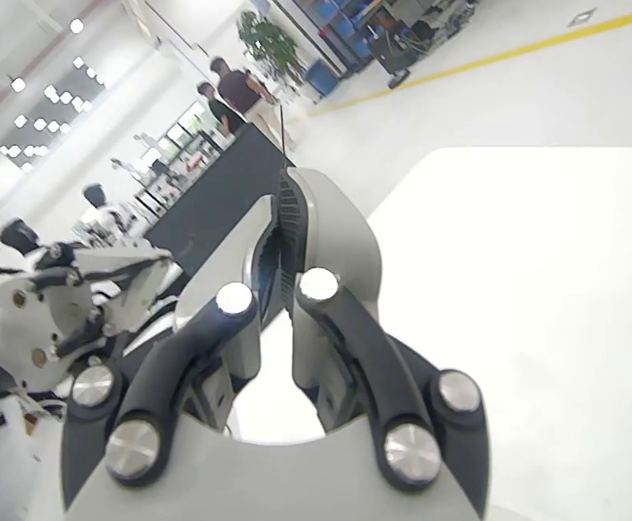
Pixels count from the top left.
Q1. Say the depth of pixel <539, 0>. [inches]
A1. 102.5 inches

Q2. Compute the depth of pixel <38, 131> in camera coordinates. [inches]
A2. 227.5 inches

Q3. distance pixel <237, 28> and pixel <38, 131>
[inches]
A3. 155.8 inches

